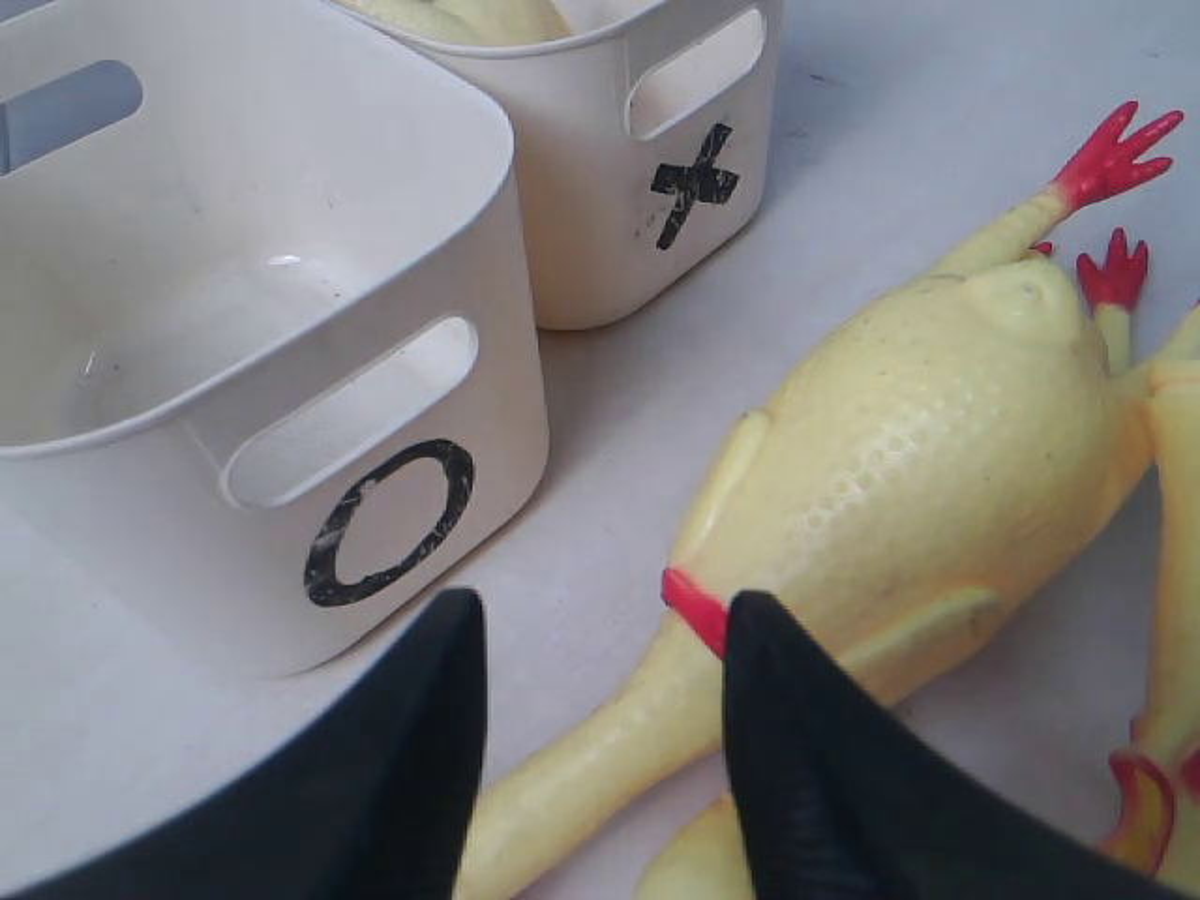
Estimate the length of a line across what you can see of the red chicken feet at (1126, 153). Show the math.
Actual size ≈ 4.4 cm
Endpoints: (1072, 209), (1168, 112)
Size in pixels = √((1168 − 1072)² + (209 − 112)²) = 136 px
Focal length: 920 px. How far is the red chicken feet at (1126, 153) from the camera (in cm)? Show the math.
Distance = focal length × actual size / size in pixels = 920 × 4.4 / 136 = 29.8 cm
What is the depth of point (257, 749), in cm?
30.5
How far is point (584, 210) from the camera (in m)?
0.36
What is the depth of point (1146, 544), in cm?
32.3
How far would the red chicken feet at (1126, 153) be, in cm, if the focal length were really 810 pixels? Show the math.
Distance = focal length × actual size / size in pixels = 810 × 4.4 / 136 = 26.2 cm
